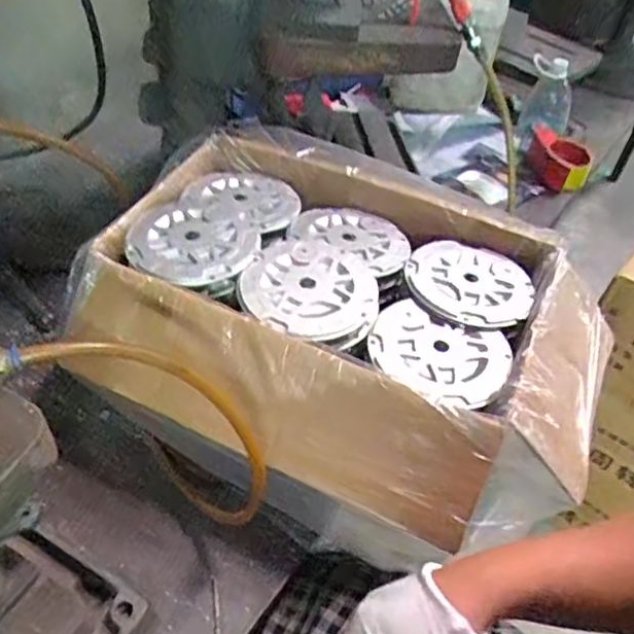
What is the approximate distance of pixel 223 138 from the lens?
0.782 m

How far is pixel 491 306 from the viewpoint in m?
0.633

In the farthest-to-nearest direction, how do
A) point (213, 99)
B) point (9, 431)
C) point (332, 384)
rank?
1. point (213, 99)
2. point (332, 384)
3. point (9, 431)

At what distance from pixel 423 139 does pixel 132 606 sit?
2.947ft

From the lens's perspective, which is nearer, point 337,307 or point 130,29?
point 337,307

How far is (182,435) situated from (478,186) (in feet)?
2.284

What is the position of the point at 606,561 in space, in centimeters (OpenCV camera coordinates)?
(19.3, 16.3, 41.8)

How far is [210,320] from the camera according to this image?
606 mm

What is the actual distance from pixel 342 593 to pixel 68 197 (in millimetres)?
660

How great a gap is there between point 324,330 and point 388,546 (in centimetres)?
20.7

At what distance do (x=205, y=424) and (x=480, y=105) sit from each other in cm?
80.9

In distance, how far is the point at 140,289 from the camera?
1.998 ft

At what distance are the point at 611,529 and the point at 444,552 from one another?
16.0 centimetres

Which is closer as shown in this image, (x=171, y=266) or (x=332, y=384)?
(x=332, y=384)

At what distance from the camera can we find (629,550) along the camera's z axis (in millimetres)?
419

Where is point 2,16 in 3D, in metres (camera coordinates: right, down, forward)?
(-0.596, -0.568, 1.185)

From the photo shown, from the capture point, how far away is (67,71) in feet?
4.041

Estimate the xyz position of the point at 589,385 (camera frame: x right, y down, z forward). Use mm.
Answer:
(278, 70, 641)

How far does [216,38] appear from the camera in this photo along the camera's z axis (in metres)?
0.864

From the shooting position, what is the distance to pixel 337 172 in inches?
30.12

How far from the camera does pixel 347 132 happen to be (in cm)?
114.8

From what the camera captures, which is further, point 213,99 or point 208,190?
point 213,99

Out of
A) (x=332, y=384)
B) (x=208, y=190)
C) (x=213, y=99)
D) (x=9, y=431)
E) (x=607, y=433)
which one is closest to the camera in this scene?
(x=9, y=431)
